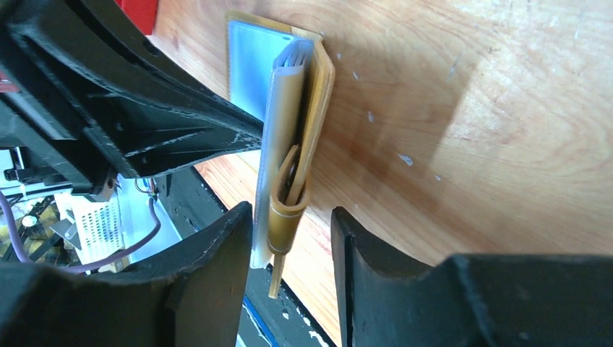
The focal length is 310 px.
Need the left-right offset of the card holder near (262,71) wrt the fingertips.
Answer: Looks like 20 mm to the left.
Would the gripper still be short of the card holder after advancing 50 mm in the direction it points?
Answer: Yes
